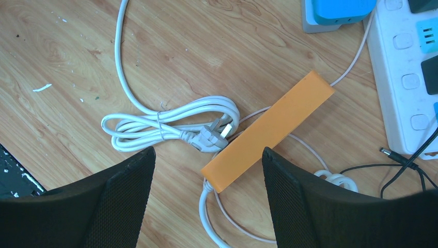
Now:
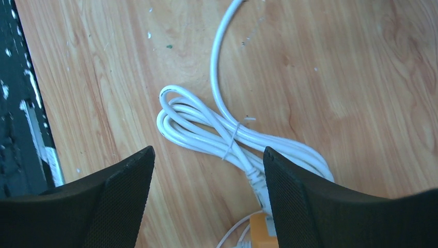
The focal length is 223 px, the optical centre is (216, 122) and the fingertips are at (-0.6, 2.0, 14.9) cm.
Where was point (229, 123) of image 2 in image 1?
[152, 115]
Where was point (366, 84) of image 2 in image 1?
[221, 37]
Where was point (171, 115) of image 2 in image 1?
[119, 136]
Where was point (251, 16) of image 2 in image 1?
[131, 47]
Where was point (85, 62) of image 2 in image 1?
[54, 143]
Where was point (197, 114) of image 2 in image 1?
[135, 125]
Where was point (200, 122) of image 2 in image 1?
[141, 128]
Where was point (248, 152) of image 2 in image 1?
[177, 126]
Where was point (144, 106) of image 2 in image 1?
[104, 144]
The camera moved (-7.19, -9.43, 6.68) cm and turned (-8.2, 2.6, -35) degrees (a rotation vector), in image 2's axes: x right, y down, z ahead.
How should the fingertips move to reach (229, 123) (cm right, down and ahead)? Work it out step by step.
Same point in image 1: (152, 115)
Lens distortion: small
Corrected for the turn = (152, 115) rotated by (8.2, -2.6, 35) degrees = (166, 44)
Disparity in y = 44 - 123 = -79 px
Pixels from centre = 44 - 122 = -78 px
Depth = (focal length * move down - pixels from centre * move ahead) / disparity = (223 * (-9.43) - (-78) * 6.68) / (-79) = (-2102.89 - (-521.04)) / (-79) = -1581.85 / (-79) = 20.0 cm
Right of the camera = (x - centre x) * depth / focal length = (229 - 216) * 20.0 / 223 = 1.2 cm
Down from the camera = (y - centre y) * depth / focal length = (123 - 122) * 20.0 / 223 = 0.1 cm
Offset = (right, down, depth) - fingertips = (1.2, 0.1, 20.0) - (-0.6, 2.0, 14.9) = (1.8, -1.9, 5.1) cm
Between the fingers? no
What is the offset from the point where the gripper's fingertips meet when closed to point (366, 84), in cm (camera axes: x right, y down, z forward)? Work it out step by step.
Same point in image 1: (221, 37)
Lens distortion: small
Corrected for the turn = (221, 37) rotated by (8.2, -2.6, 35) degrees = (272, 17)
Disparity in x = 272 - 366 = -94 px
Pixels from centre = 272 - 216 = 56 px
Depth = (focal length * move right - pixels from centre * move ahead) / disparity = (223 * (-7.19) - 56 * 6.68) / (-94) = (-1603.37 - 374.08) / (-94) = -1977.45 / (-94) = 21.0 cm
Right of the camera: about 14.3 cm
Down from the camera: about -3.6 cm
Offset = (right, down, depth) - fingertips = (14.3, -3.6, 21.0) - (-0.6, 2.0, 14.9) = (14.9, -5.6, 6.1) cm
Between the fingers? no
